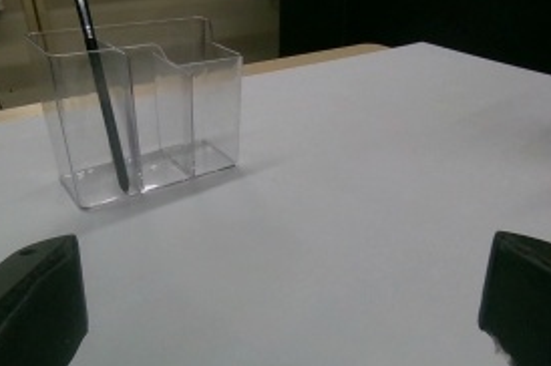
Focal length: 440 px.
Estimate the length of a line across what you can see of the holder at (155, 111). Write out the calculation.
Physical span ≈ 11.7 cm
Edge pixels: (129, 22), (164, 185)
Span in pixels = √((164 − 129)² + (185 − 22)²) = 167 px
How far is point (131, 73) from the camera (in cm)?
25.7
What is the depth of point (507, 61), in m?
1.07
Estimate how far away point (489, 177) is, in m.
0.34
